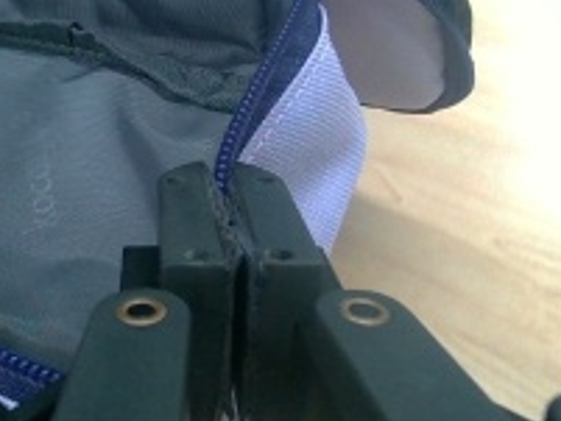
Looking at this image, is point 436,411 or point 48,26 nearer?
point 436,411

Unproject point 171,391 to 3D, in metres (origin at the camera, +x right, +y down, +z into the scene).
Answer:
(-0.011, 0.018, 0.060)

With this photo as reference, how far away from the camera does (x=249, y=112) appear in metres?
0.128

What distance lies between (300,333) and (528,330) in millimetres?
176

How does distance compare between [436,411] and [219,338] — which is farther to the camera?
[219,338]

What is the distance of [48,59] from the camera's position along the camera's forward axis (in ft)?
0.593

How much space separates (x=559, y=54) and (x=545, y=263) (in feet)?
0.449

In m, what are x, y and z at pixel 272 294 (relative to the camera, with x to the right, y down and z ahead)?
(-0.001, 0.011, 0.080)

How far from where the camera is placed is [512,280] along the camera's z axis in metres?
0.246

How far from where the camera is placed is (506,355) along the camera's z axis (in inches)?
8.90

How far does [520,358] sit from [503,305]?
20 mm

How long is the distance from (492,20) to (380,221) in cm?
16.2

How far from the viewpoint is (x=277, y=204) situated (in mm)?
96

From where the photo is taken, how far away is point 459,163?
283 millimetres

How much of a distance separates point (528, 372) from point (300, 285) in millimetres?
168

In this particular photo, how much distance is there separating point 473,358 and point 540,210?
77 mm

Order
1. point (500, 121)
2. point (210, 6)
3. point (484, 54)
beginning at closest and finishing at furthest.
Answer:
point (210, 6) → point (500, 121) → point (484, 54)

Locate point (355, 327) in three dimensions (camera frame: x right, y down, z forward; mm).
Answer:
(8, 13, 72)

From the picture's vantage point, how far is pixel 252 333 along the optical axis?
0.267ft

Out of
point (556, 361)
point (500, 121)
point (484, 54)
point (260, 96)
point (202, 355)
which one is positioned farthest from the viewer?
point (484, 54)

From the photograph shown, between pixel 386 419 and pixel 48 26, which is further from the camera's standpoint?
pixel 48 26

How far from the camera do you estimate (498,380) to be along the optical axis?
0.724 ft

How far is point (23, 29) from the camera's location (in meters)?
0.185
